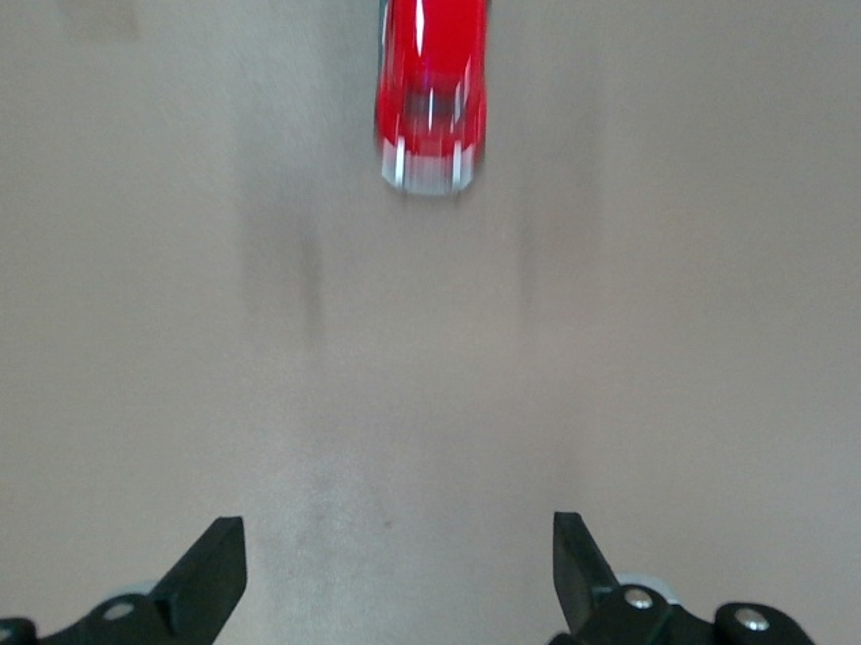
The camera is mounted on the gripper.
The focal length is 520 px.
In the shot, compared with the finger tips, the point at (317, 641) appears lower.
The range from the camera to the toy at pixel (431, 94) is 19.0 cm.
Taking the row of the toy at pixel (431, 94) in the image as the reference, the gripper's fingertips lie below it.
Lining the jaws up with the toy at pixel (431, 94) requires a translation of 0.9 cm to the right and 14.5 cm up.
